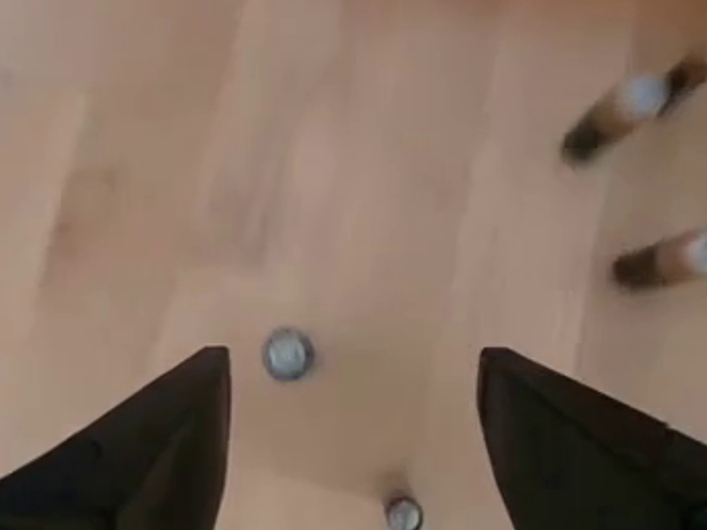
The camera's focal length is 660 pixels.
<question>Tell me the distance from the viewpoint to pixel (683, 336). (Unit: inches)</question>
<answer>9.0 inches</answer>
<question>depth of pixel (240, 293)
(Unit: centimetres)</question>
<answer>22.9 centimetres</answer>
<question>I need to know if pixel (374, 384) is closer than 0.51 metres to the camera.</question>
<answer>yes</answer>
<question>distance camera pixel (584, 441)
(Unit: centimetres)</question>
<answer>7.7 centimetres</answer>
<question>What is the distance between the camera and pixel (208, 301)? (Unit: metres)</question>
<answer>0.228 metres</answer>
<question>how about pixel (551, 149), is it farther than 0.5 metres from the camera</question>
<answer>no</answer>
